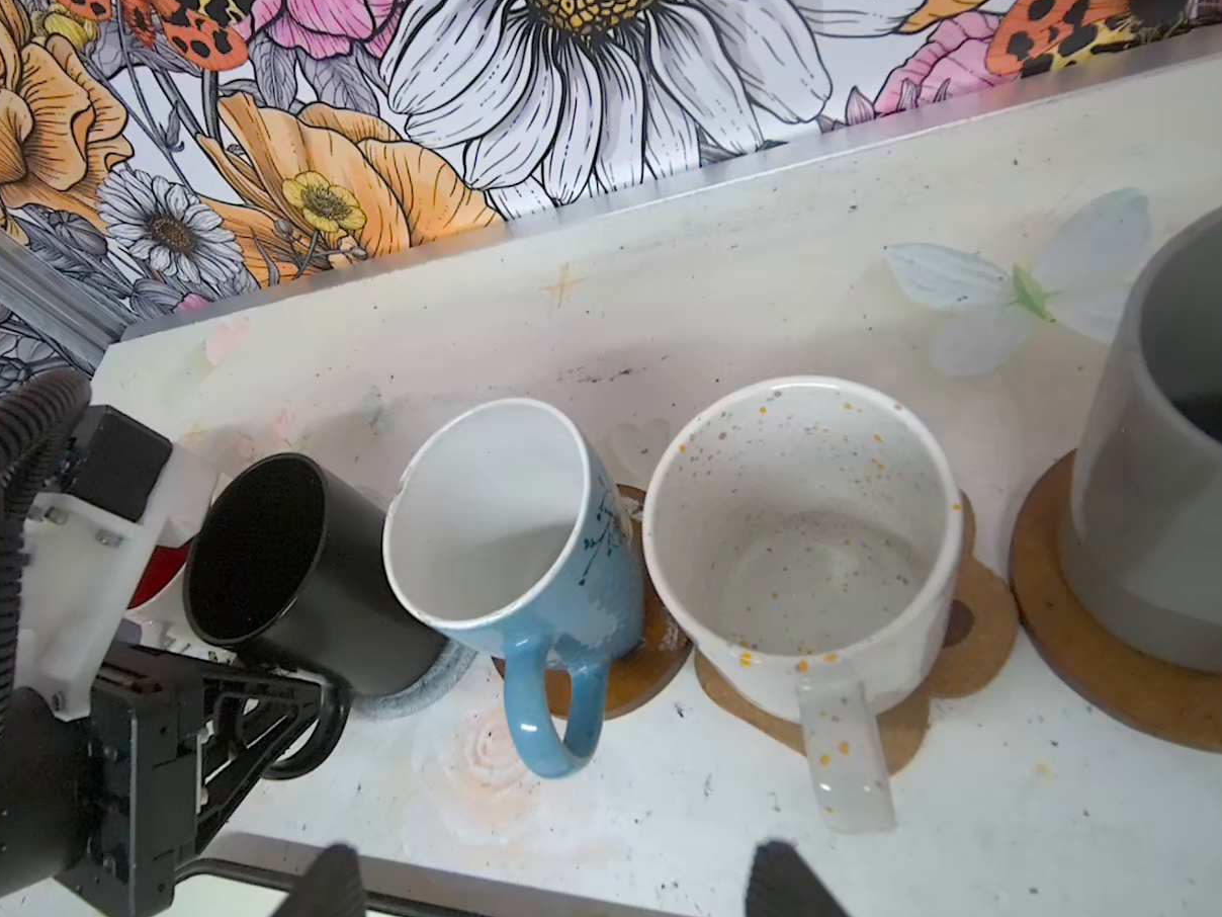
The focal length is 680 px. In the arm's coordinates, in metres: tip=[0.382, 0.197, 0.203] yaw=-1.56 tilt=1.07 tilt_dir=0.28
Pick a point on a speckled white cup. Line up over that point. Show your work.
Speckled white cup: pixel (805, 504)
Spot straight below the gripper: (778, 909)
Offset right in the image ≈ 0.038 m
Offset up in the image ≈ 0.131 m
Image right, in the arm's axes = (cos(yaw), sin(yaw)) = (cos(-1.56), sin(-1.56)) = (0.011, -1.000)
Image up, in the arm's axes = (-sin(yaw), cos(yaw)) = (1.000, 0.011)
Move = offset right * image right + offset up * image up = 0.038 * (0.011, -1.000) + 0.131 * (1.000, 0.011) = (0.131, -0.037) m
Target = tip + move = (0.382, 0.197) + (0.131, -0.037) = (0.513, 0.160) m
Distance to move = sqrt(0.131^2 + (-0.037)^2) = 0.136 m
Lined up before moving (within 0.02 m)? 0.136 >= 0.02, so no
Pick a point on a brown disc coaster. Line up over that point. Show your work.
Brown disc coaster: pixel (1175, 702)
Spot straight below the gripper: (778, 909)
Offset right in the image ≈ 0.136 m
Offset up in the image ≈ 0.053 m
Image right, in the arm's axes = (cos(yaw), sin(yaw)) = (cos(-1.56), sin(-1.56)) = (0.011, -1.000)
Image up, in the arm's axes = (-sin(yaw), cos(yaw)) = (1.000, 0.011)
Move = offset right * image right + offset up * image up = 0.136 * (0.011, -1.000) + 0.053 * (1.000, 0.011) = (0.054, -0.135) m
Target = tip + move = (0.382, 0.197) + (0.054, -0.135) = (0.436, 0.062) m
Distance to move = sqrt(0.054^2 + (-0.135)^2) = 0.145 m
Lined up before moving (within 0.02 m)? 0.145 >= 0.02, so no
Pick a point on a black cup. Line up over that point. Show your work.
Black cup: pixel (279, 529)
Spot straight below the gripper: (778, 909)
Offset right in the image ≈ -0.201 m
Offset up in the image ≈ 0.153 m
Image right, in the arm's axes = (cos(yaw), sin(yaw)) = (cos(-1.56), sin(-1.56)) = (0.011, -1.000)
Image up, in the arm's axes = (-sin(yaw), cos(yaw)) = (1.000, 0.011)
Move = offset right * image right + offset up * image up = -0.201 * (0.011, -1.000) + 0.153 * (1.000, 0.011) = (0.151, 0.203) m
Target = tip + move = (0.382, 0.197) + (0.151, 0.203) = (0.533, 0.400) m
Distance to move = sqrt(0.151^2 + 0.203^2) = 0.253 m
Lined up before moving (within 0.02 m)? 0.253 >= 0.02, so no
